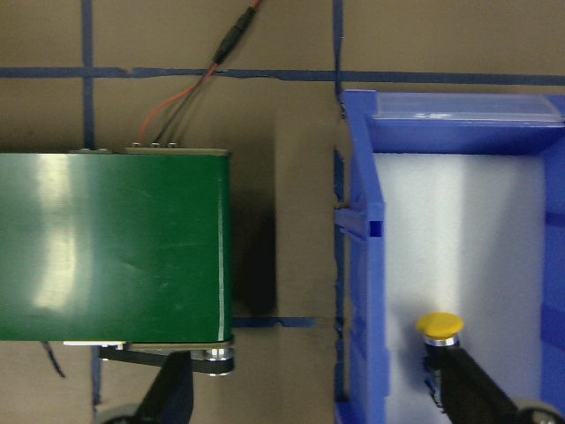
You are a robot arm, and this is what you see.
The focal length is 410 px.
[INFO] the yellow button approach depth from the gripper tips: 18.6 centimetres
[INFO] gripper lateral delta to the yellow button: 11.9 centimetres right
